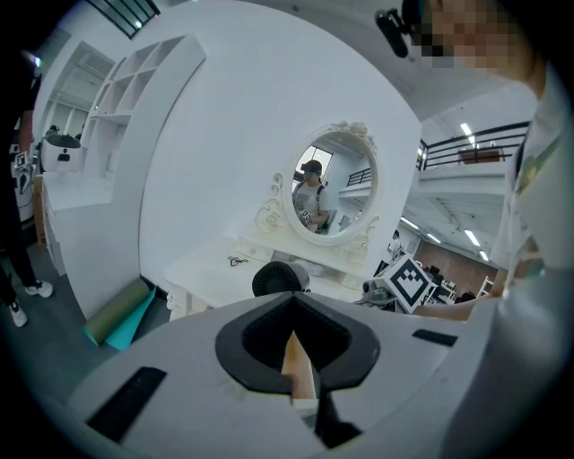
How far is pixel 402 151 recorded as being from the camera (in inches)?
25.51

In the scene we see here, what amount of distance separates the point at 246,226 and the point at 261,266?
0.794 feet

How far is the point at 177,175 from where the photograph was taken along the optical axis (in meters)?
0.644

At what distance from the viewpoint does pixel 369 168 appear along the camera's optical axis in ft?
2.247

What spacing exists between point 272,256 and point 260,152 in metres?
0.524

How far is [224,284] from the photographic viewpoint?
1.241 ft

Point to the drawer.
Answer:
[298,372]

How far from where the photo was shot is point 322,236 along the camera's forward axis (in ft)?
2.373

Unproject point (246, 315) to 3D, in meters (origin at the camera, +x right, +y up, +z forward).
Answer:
(-0.025, -0.052, 0.070)

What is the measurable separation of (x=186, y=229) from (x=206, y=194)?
0.850ft

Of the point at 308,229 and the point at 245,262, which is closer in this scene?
the point at 245,262

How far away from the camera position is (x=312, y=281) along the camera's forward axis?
58.7 centimetres

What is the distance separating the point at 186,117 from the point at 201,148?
27.6 cm

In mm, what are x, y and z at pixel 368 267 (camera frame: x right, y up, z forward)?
(494, -248, 756)

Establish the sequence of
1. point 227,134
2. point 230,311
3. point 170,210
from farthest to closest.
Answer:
point 170,210, point 227,134, point 230,311

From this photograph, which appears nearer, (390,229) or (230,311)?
(230,311)

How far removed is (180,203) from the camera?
0.677 metres

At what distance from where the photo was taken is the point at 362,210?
731 mm
